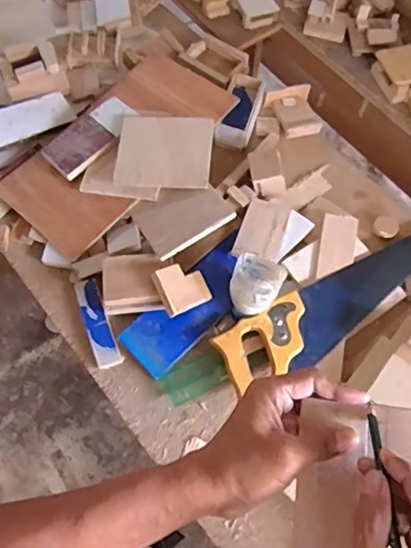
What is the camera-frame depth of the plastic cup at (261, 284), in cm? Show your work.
Opposite edges: (264, 258), (240, 317)
Physical size parallel to the image plane ~ 8.6 cm
Size in pixels = sqrt((264 - 240)**2 + (317 - 258)**2) = 64 px
Focal length ~ 510 px
Distance from the camera = focal length * physical size / size in pixels = 510 * 8.6 / 64 = 68.5 cm
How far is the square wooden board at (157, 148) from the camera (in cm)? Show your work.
Opposite edges: (117, 152), (211, 152)
Physical size parallel to the image plane ~ 14.2 cm
Size in pixels = 211 - 117 = 94 px
Distance from the camera = focal length * physical size / size in pixels = 510 * 14.2 / 94 = 77.0 cm
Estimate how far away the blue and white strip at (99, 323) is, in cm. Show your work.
Opposite edges: (82, 280), (113, 366)
Physical size parallel to the image plane ~ 12.6 cm
Size in pixels = sqrt((113 - 82)**2 + (366 - 280)**2) = 91 px
Distance from the camera = focal length * physical size / size in pixels = 510 * 12.6 / 91 = 70.6 cm
